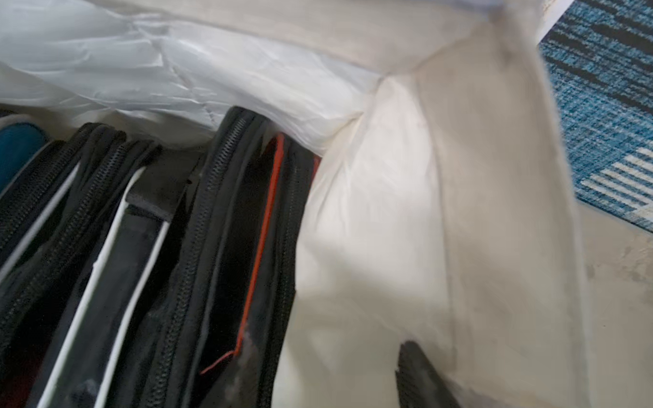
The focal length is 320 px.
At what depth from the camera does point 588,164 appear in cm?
34.9

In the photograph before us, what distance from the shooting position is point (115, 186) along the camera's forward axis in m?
0.170

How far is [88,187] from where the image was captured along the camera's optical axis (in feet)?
0.541

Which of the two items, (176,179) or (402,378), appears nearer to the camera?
(402,378)

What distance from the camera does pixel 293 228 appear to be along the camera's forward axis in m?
0.167

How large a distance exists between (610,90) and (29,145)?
0.429 metres

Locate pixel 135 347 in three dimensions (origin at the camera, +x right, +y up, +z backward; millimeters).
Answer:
(-82, -57, -143)

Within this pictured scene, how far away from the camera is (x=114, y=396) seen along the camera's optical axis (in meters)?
0.137

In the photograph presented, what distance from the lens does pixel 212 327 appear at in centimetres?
14.4

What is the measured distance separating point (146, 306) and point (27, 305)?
0.048 m

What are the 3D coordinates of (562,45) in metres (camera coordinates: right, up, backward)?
(0.199, 0.125, -0.264)

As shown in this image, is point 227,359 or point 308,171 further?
point 308,171

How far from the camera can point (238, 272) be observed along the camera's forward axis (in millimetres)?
155

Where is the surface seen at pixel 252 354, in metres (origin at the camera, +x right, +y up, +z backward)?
(-0.021, -0.039, -0.094)

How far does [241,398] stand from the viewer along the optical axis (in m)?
0.082

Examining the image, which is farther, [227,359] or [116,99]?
[116,99]

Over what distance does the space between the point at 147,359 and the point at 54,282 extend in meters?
0.056

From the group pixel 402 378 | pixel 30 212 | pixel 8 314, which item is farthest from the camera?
pixel 30 212

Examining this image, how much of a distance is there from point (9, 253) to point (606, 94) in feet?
1.416

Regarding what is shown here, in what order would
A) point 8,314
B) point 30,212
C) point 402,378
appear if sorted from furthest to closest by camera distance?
point 30,212 → point 8,314 → point 402,378

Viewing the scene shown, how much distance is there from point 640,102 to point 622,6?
9.2cm

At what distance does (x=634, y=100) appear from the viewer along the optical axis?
0.903 feet

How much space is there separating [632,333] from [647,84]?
223 mm
